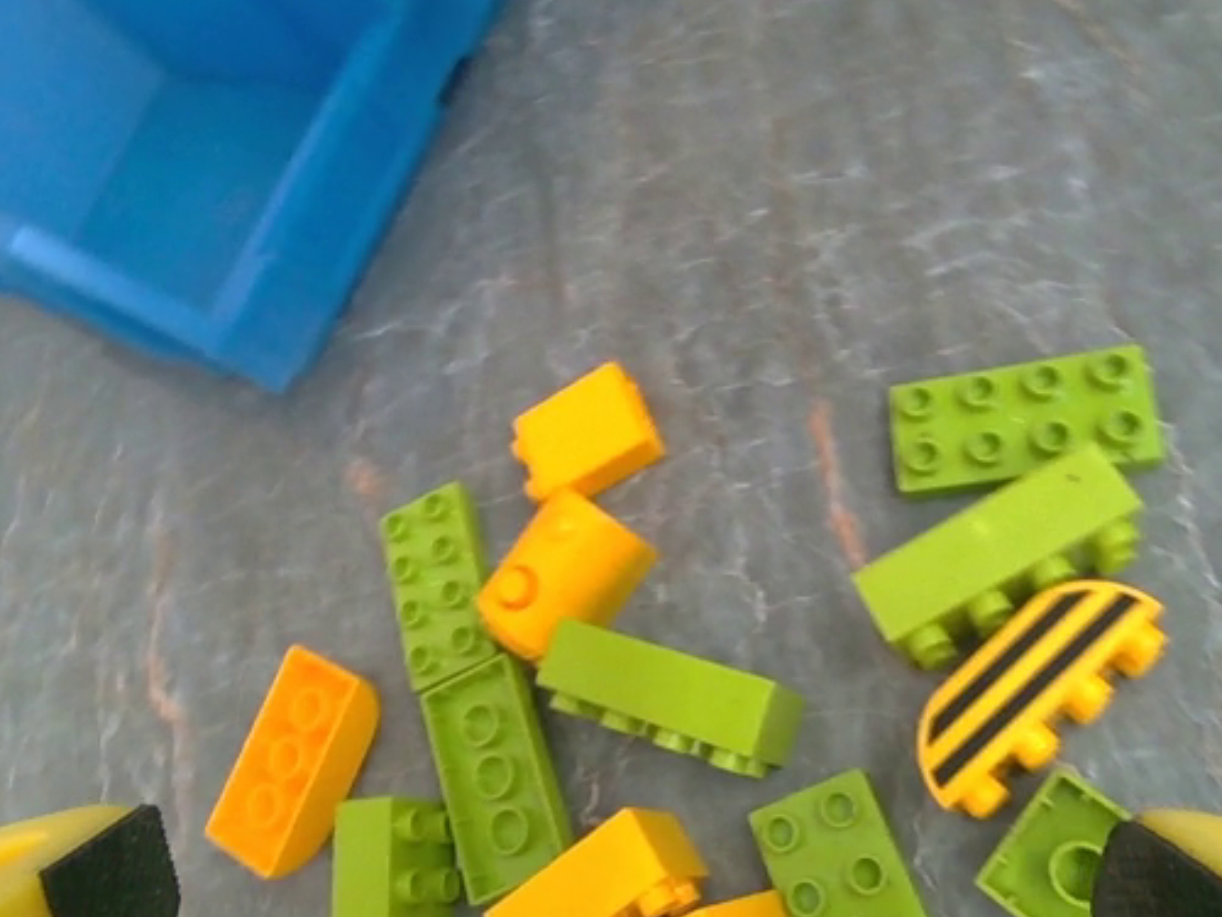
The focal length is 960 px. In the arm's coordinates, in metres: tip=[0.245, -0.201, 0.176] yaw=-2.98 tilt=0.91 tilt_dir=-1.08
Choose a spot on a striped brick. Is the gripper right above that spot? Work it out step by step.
Striped brick: pixel (1047, 685)
Going straight down, the gripper lands at: (900, 873)
Offset right in the picture ~ 0.039 m
Offset up in the picture ~ 0.037 m
Picture right, in the arm's axes = (cos(yaw), sin(yaw)) = (cos(-2.98), sin(-2.98)) = (-0.987, -0.161)
Picture up, in the arm's axes = (-sin(yaw), cos(yaw)) = (0.161, -0.987)
Move = offset right * picture right + offset up * picture up = 0.039 * (-0.987, -0.161) + 0.037 * (0.161, -0.987) = (-0.033, -0.043) m
Goal = tip + move = (0.245, -0.201) + (-0.033, -0.043) = (0.212, -0.244) m
Length of the move = sqrt((-0.033)**2 + (-0.043)**2) = 0.054 m
Lined up (within 0.02 m)? 0.054 >= 0.02, so no
